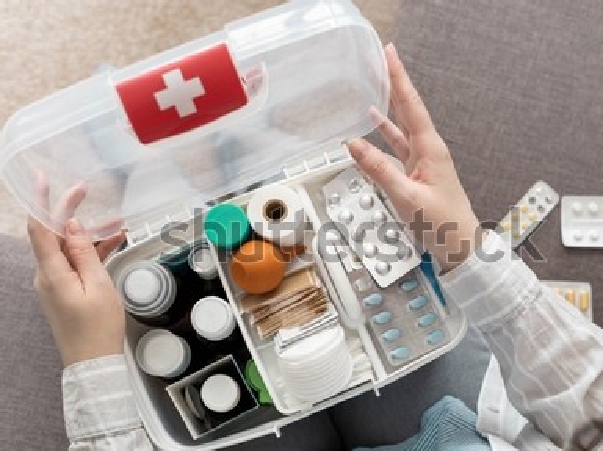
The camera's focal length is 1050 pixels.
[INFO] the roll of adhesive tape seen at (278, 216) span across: 0.06 m
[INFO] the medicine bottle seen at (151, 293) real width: 0.06 m
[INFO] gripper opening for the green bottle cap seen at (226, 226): 0.04 m
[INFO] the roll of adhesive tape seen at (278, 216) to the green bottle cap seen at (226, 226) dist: 0.04 m
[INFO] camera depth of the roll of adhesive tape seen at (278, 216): 0.87 m
